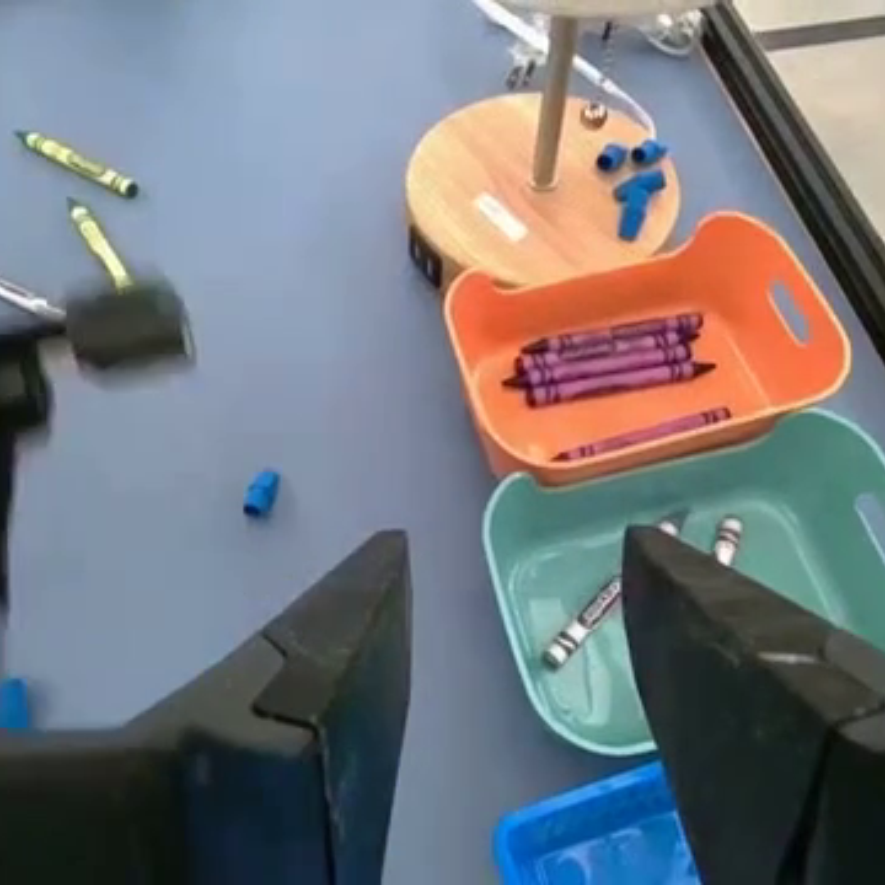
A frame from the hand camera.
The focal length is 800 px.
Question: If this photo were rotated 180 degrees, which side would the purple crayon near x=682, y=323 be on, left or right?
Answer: Left

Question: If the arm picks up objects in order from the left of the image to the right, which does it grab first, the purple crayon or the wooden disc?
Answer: The wooden disc

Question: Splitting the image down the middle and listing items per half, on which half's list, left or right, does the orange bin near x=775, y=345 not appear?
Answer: Left

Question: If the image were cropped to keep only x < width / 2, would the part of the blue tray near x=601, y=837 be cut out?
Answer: Yes

